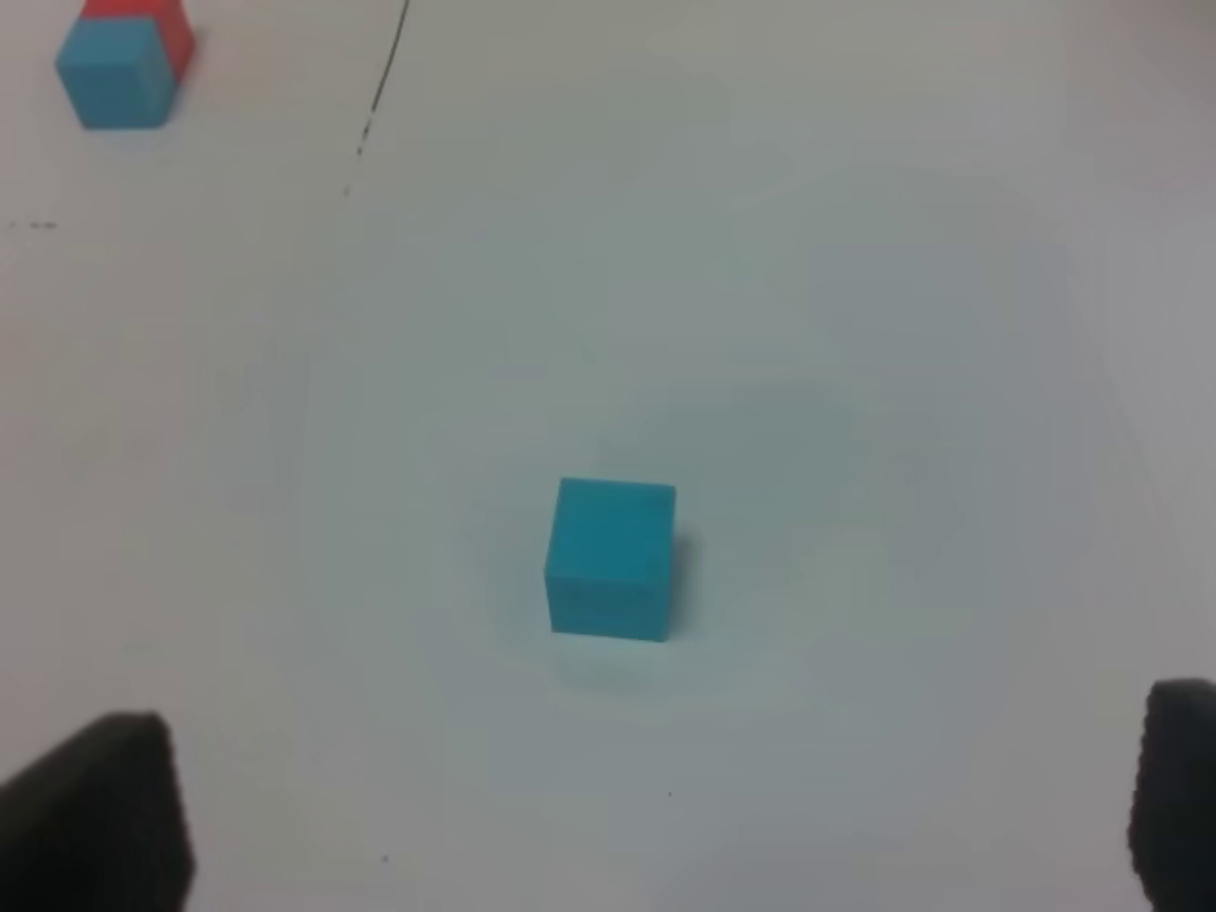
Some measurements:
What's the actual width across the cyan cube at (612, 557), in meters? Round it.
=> ~0.04 m
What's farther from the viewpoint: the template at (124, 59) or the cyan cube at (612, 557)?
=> the template
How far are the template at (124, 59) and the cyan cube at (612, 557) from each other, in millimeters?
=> ~395 mm
